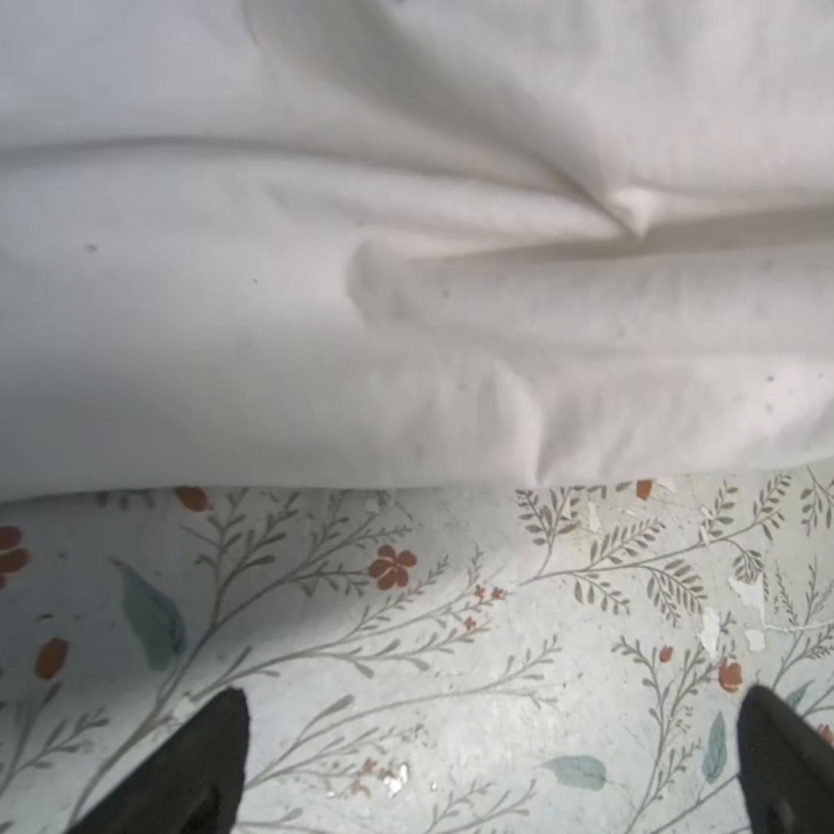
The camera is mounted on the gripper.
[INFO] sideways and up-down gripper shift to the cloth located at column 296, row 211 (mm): 58 left / 66 up
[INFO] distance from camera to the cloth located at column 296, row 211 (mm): 166
